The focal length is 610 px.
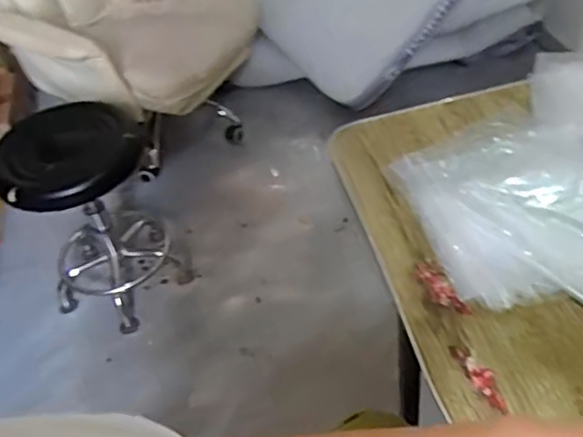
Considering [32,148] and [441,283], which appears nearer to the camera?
[441,283]

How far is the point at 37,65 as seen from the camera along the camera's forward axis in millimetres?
1920

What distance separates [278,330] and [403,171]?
0.889 metres

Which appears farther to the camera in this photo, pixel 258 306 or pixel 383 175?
pixel 258 306

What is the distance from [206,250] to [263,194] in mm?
297

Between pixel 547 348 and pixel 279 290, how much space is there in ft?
3.550

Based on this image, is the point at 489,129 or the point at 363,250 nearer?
the point at 489,129

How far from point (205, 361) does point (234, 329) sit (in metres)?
0.110

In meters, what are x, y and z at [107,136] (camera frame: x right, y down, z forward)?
(-0.422, -0.189, 1.426)

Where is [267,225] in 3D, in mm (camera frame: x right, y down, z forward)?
(-71, 22, 1805)

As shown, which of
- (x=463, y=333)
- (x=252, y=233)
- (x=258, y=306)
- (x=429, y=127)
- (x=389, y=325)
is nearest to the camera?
(x=463, y=333)

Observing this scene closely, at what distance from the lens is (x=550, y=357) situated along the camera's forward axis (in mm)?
554

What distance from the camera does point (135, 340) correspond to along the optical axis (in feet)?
5.349

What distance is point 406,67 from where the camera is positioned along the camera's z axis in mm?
1979

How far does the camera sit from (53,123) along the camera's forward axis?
1482 mm

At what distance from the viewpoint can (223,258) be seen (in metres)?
1.782

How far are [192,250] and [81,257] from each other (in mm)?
321

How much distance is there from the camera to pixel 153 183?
2.113m

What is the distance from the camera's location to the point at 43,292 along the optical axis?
1768 mm

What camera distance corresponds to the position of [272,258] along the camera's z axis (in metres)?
1.751

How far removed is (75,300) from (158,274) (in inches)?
9.63

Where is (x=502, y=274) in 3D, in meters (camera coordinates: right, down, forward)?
(0.215, 0.057, 0.617)

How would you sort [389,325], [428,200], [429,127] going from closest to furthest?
1. [428,200]
2. [429,127]
3. [389,325]
